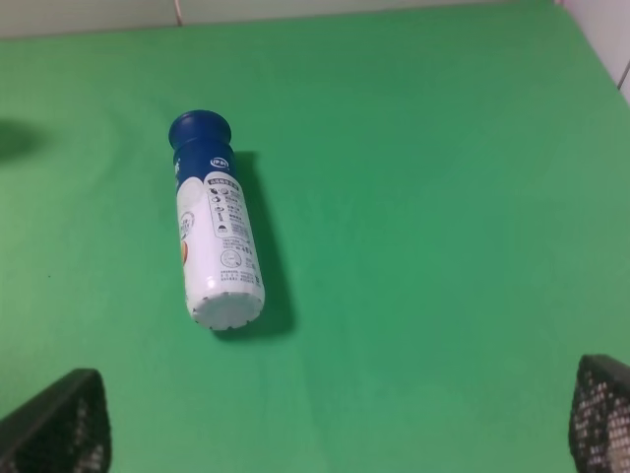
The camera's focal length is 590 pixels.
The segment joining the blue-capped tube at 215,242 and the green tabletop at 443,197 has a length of 200 mm.
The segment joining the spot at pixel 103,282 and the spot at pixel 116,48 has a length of 283 mm.
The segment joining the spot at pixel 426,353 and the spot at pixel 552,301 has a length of 102 mm.
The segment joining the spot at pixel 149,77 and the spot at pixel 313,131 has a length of 173 mm.
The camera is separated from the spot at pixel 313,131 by 528 mm.
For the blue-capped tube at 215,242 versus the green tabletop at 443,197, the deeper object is the green tabletop.
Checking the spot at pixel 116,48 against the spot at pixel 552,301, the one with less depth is the spot at pixel 552,301.
